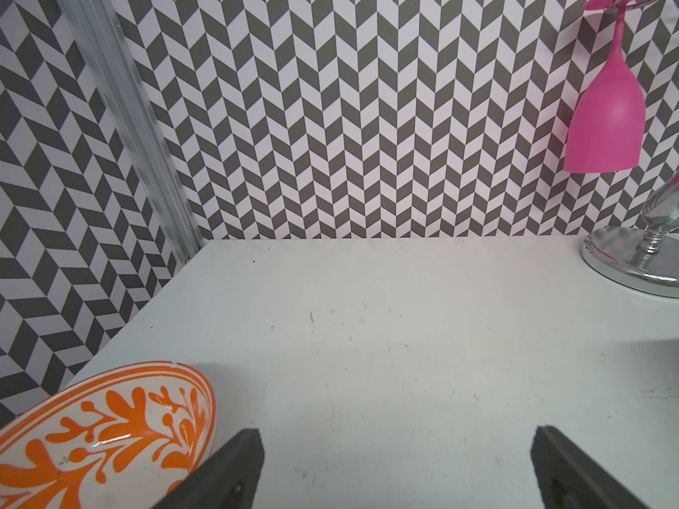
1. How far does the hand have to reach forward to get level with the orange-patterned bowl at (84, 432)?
It's 6.4 centimeters.
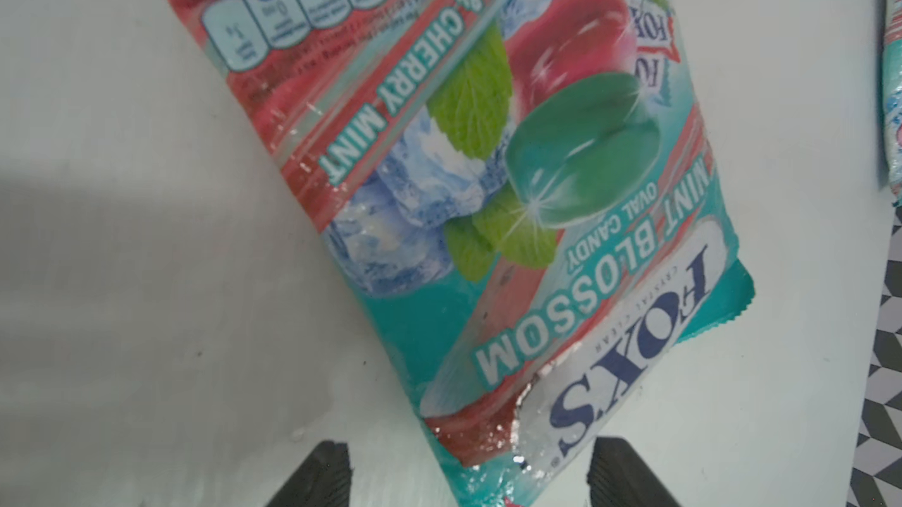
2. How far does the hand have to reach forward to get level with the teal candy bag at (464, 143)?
It's 1.8 centimeters.
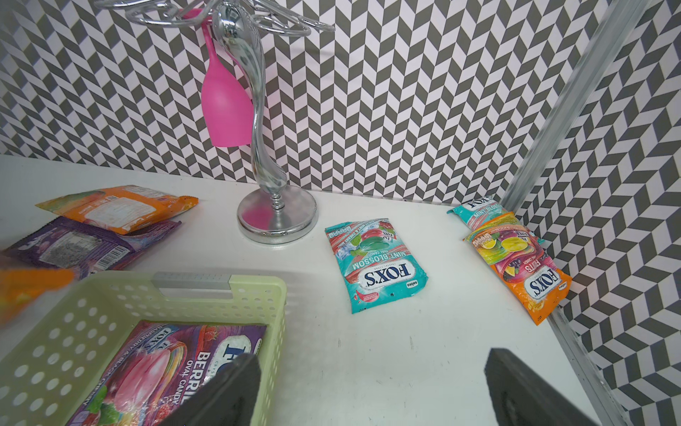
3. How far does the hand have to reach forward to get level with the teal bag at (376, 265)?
It's 26.6 centimeters.
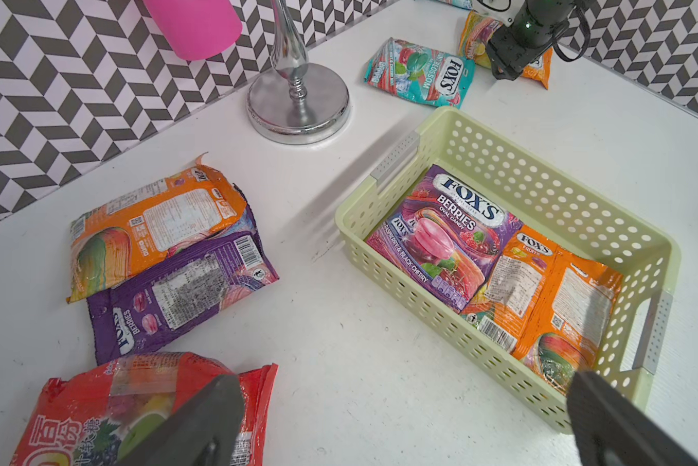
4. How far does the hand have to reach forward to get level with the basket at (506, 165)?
It's 31.6 centimeters.
